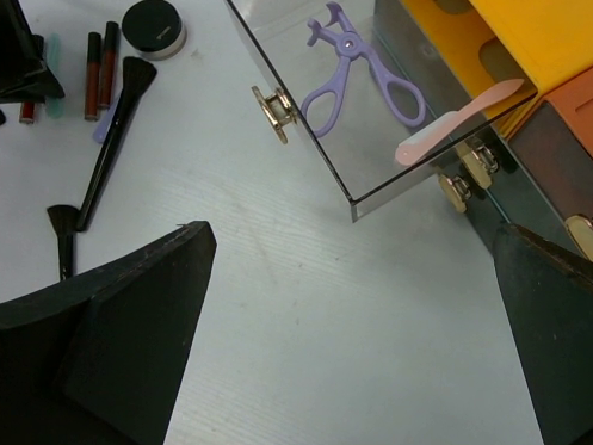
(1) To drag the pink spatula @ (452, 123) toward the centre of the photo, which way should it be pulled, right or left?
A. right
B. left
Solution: B
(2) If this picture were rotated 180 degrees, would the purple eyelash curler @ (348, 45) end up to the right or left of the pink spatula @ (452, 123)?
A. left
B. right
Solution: B
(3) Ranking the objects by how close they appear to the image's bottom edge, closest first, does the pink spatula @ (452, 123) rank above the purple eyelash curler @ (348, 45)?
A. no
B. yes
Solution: B
